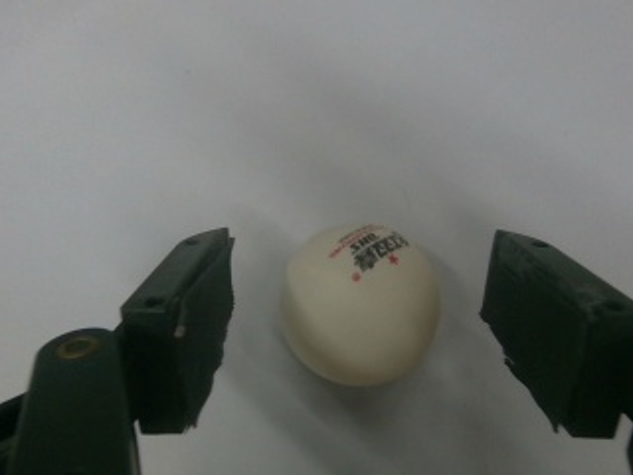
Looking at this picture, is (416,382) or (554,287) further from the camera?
(416,382)

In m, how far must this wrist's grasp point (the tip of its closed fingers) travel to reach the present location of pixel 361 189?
0.035

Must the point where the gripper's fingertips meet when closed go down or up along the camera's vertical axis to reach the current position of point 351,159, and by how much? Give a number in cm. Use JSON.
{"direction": "up", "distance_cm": 3.2}

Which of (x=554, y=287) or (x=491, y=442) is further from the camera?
(x=491, y=442)

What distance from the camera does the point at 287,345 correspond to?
4.94 inches

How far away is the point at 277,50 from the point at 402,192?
0.070 m

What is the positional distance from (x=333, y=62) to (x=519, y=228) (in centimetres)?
8.6

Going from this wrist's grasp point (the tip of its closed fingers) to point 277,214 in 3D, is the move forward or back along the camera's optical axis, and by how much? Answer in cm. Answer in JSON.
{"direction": "forward", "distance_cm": 2.5}

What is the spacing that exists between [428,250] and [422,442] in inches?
2.15

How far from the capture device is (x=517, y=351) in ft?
0.278

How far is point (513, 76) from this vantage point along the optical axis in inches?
5.96

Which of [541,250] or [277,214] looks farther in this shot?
[277,214]

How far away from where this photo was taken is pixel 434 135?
5.70 inches

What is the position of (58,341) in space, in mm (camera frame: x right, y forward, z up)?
(-39, 65, -16)

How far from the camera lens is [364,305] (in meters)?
0.090

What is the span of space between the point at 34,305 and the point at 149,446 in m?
0.056

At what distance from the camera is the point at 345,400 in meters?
0.121

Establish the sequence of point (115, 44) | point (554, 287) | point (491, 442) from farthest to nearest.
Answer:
point (115, 44), point (491, 442), point (554, 287)

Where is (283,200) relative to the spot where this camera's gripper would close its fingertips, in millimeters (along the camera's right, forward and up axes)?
(-19, 26, 18)

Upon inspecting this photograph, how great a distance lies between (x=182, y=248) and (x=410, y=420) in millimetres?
78

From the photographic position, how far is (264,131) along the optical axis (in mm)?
146

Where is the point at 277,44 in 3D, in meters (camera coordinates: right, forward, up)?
(-0.014, 0.157, 0.071)

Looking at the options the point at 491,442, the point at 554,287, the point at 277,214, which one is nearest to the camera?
the point at 554,287

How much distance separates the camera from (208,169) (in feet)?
0.468

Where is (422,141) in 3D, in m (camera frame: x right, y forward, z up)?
(0.036, 0.144, 0.032)

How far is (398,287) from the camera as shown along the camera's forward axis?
9.1 cm
